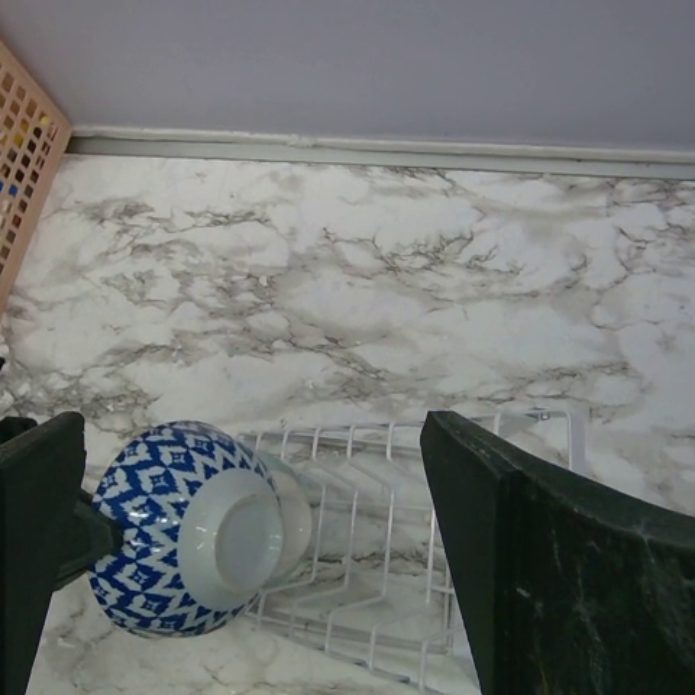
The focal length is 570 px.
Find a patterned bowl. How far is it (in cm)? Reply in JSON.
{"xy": [191, 498], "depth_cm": 27.6}
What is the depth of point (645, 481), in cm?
44.9
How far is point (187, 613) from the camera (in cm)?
27.5
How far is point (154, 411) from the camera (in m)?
0.58
